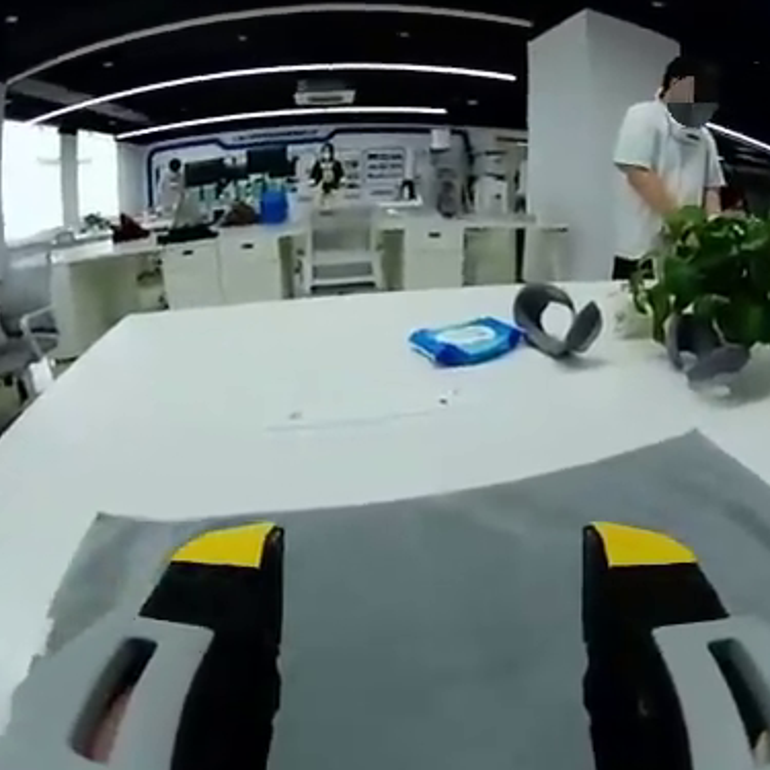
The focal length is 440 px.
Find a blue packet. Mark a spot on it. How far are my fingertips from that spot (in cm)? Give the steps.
Where the fingertips would meet: at (440, 499), depth ≈ 12.4 cm
Blue packet: at (471, 343), depth ≈ 71.9 cm
Forward = object depth − fingertip depth = 71.9 − 12.4 = 59.5 cm
Right of the fingertips ≈ 3.9 cm
Down from the fingertips ≈ -3.0 cm
Distance = √(forward² + right² + down²) = √(59.5² + 3.9² + (-3.0)²) = 59.7 cm
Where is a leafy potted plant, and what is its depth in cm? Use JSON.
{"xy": [732, 278], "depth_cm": 60.3}
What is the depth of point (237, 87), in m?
5.10
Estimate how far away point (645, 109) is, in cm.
144.4
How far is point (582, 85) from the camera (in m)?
3.05
